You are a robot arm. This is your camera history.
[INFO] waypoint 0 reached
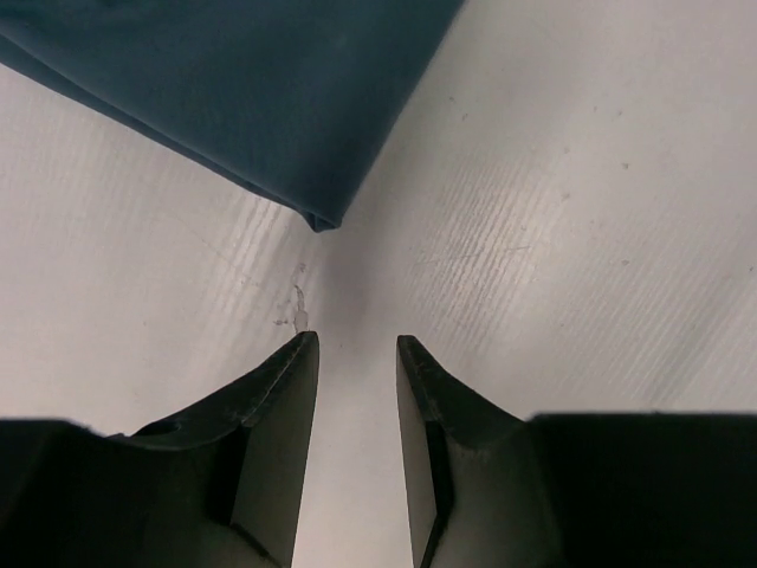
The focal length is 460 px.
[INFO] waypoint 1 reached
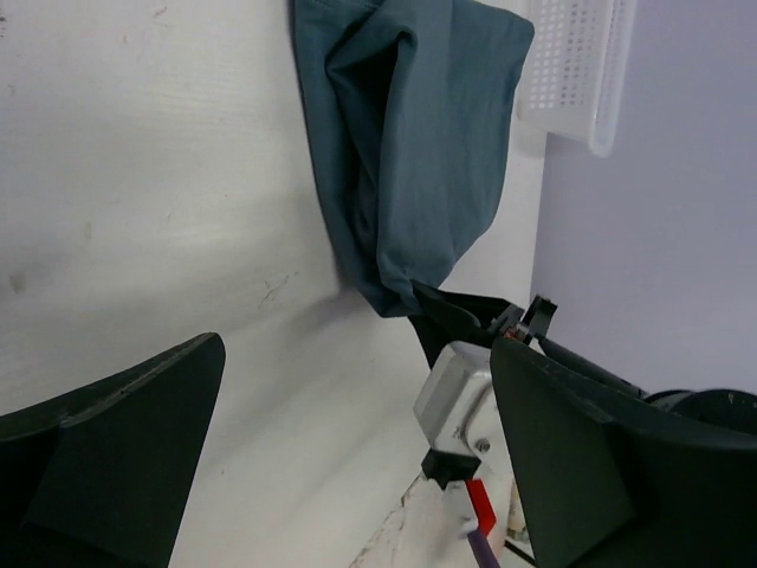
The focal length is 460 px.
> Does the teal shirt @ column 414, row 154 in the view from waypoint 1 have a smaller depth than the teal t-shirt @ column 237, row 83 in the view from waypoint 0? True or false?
False
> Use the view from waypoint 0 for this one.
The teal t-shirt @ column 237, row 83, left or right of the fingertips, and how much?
0.04 m left
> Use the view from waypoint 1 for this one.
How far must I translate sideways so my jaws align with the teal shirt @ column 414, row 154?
0.03 m right
